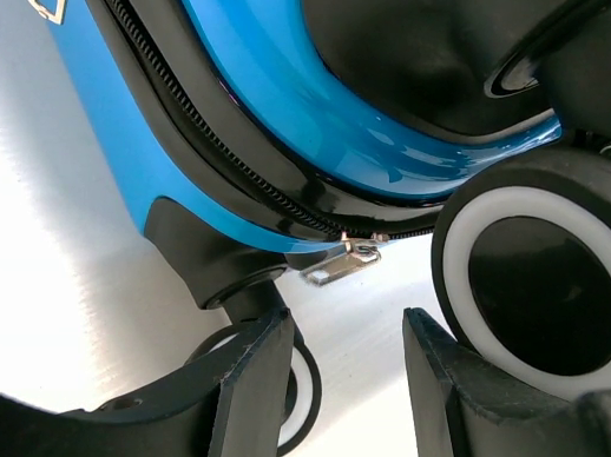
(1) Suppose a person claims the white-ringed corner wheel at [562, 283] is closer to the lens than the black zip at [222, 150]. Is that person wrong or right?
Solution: right
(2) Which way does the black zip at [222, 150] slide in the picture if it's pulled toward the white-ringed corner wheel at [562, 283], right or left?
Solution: right
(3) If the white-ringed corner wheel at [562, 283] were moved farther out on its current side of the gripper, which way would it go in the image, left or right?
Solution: right
